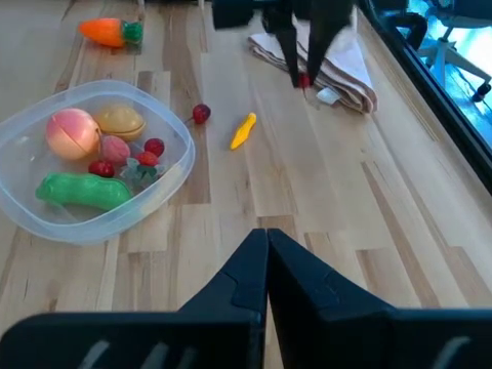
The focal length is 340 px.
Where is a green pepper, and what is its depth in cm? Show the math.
Pixel: (89, 190)
Edge pixels: (82, 204), (86, 173)
Apparent size = sqrt((86 - 82)^2 + (204 - 173)^2) = 31 px
Real size ≈ 2.9 cm
Depth = focal length * real size / apparent size = 340 * 2.9 / 31 = 31.8 cm
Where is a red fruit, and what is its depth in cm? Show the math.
Pixel: (100, 168)
Edge pixels: (88, 169), (114, 169)
Apparent size = 114 - 88 = 26 px
Real size ≈ 2.5 cm
Depth = focal length * real size / apparent size = 340 * 2.5 / 26 = 32.7 cm
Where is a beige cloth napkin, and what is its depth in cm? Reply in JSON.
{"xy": [344, 77], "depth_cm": 45.1}
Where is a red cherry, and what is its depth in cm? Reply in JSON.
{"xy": [146, 158], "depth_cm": 32.0}
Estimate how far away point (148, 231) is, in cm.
31.2
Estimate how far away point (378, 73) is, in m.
0.498
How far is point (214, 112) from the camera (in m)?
0.420
